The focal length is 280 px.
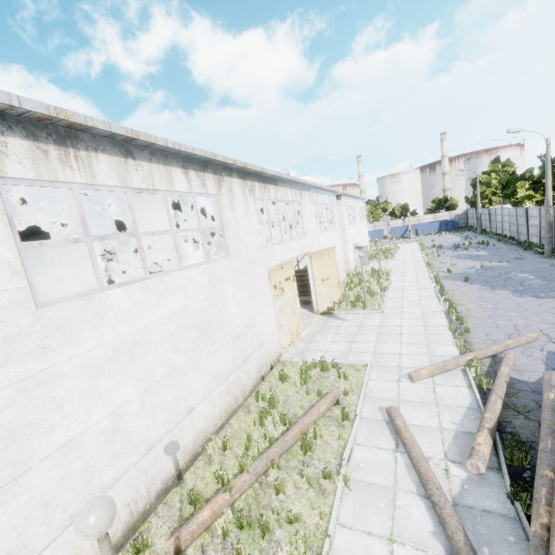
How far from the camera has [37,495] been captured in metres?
4.29

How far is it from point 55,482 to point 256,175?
10.7 metres

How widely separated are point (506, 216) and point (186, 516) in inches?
1728

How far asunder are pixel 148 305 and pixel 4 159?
11.3 feet

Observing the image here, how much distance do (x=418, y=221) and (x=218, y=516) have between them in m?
65.8

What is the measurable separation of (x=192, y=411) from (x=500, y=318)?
534 inches

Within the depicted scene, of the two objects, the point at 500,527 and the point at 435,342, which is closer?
the point at 500,527

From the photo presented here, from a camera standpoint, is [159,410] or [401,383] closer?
[159,410]

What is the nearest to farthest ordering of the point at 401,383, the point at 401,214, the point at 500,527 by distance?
the point at 500,527 → the point at 401,383 → the point at 401,214

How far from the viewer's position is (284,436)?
7.16 m

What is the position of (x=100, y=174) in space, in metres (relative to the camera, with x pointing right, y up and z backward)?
(-3.57, 2.07, -5.58)

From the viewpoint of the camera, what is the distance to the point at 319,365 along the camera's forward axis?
10.7 metres

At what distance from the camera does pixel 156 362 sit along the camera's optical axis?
6.43 m

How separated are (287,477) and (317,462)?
31.2 inches

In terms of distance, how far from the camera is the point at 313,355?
12.1 m

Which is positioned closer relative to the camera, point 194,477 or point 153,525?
point 153,525

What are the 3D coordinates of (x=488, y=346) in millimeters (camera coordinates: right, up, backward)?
(7532, -2459, -9898)

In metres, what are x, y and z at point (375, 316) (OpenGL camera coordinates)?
(5.46, -2.19, -15.40)

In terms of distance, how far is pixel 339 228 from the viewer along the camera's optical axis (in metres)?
24.7

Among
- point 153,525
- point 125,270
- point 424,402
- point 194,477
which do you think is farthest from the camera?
point 125,270

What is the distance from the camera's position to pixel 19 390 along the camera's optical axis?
4.20 meters

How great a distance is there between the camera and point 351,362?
1075 centimetres

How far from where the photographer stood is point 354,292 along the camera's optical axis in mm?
20594
